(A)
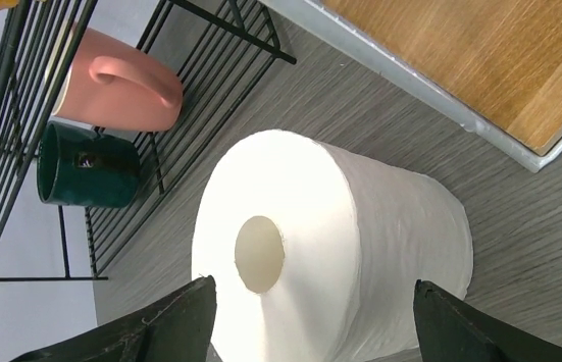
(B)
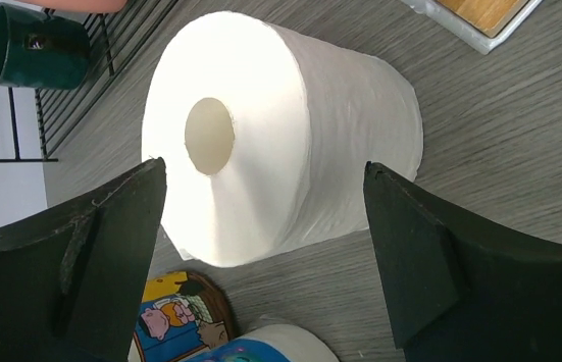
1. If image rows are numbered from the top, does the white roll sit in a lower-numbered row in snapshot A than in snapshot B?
No
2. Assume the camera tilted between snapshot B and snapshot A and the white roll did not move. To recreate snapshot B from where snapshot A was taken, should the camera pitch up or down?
Down
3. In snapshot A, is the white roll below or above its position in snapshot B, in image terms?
Below
